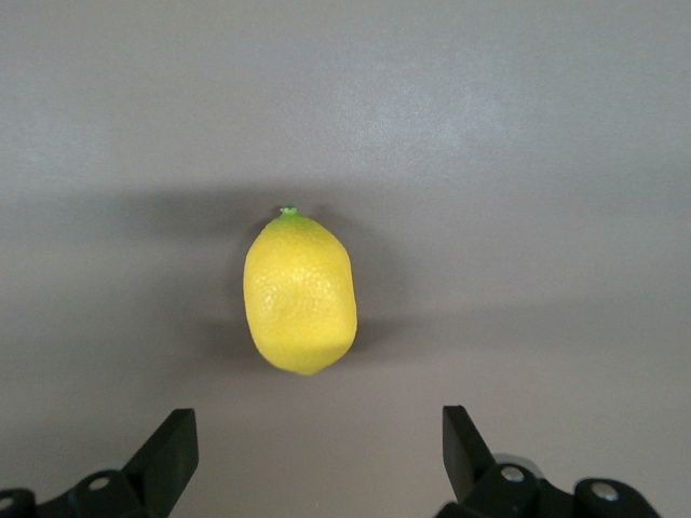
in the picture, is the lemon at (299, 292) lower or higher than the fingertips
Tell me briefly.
In the picture, the lemon at (299, 292) appears higher than the fingertips.
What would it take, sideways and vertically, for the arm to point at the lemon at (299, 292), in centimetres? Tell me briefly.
About 1.3 centimeters to the left and 3.8 centimeters up.
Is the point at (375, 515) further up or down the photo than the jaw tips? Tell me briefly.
In the photo, the point at (375, 515) appears further down.
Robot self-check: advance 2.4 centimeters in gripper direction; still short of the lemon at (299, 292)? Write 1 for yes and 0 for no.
1
